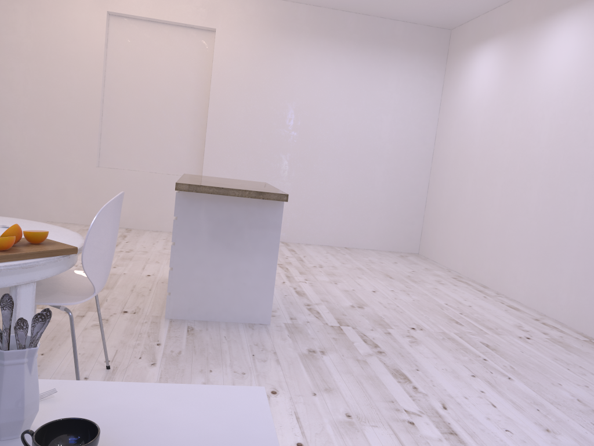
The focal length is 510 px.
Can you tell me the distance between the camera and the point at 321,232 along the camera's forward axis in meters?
6.66

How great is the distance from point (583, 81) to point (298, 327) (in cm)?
307

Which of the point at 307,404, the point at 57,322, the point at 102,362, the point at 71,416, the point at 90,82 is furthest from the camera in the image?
the point at 90,82

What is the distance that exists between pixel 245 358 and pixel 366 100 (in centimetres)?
461

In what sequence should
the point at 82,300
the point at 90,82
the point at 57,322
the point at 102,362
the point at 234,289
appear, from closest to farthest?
the point at 82,300, the point at 102,362, the point at 57,322, the point at 234,289, the point at 90,82

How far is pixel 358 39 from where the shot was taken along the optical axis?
640 cm

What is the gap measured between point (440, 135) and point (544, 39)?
6.69 ft

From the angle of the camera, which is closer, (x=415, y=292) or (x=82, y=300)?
(x=82, y=300)

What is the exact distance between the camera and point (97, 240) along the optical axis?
6.17 feet

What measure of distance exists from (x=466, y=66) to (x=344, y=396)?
494cm

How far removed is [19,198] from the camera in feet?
19.6

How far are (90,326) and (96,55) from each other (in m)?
4.10

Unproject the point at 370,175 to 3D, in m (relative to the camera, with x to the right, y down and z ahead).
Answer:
(0.96, -0.61, 6.67)

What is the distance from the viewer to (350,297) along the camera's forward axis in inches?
165

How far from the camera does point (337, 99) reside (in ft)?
21.2

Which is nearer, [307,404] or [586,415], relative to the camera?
[307,404]

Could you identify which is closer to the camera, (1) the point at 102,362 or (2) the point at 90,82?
(1) the point at 102,362

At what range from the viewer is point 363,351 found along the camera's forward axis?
2.99 m

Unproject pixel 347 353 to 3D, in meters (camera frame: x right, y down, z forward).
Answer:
(0.28, 0.74, 2.92)

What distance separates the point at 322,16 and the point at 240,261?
13.8 feet

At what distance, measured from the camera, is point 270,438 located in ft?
2.58

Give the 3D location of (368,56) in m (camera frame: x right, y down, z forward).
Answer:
(0.89, -2.08, 6.45)

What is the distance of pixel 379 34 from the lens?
6.44 metres
